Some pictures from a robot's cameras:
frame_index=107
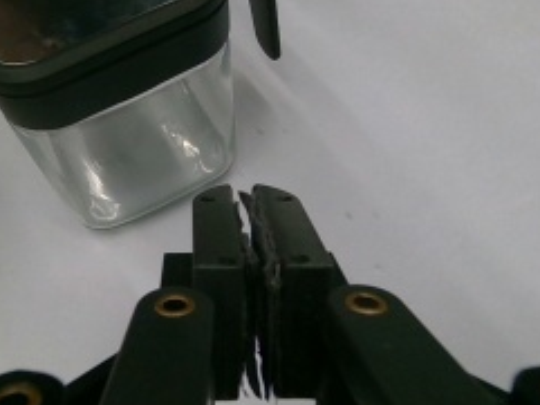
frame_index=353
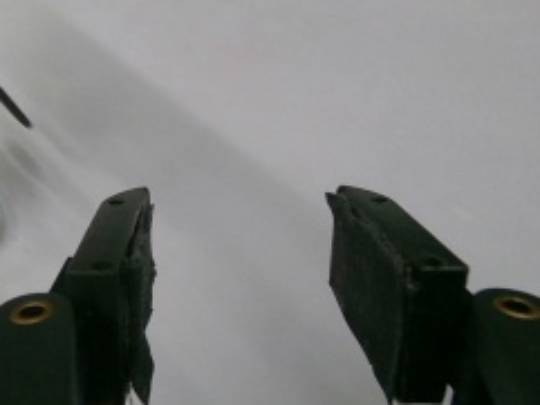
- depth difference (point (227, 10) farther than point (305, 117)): 0.040 m
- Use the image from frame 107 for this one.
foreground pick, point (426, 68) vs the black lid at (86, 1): The black lid at (86, 1)
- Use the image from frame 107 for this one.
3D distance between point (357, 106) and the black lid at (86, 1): 0.131 m
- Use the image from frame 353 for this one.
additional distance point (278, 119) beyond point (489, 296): 0.162 m
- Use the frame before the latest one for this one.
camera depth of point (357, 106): 0.220 m
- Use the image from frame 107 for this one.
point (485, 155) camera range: 0.208 m
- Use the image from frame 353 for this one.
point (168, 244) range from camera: 0.201 m
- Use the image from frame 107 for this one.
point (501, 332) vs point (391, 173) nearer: Point (501, 332)
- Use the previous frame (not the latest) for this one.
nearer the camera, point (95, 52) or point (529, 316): Point (95, 52)
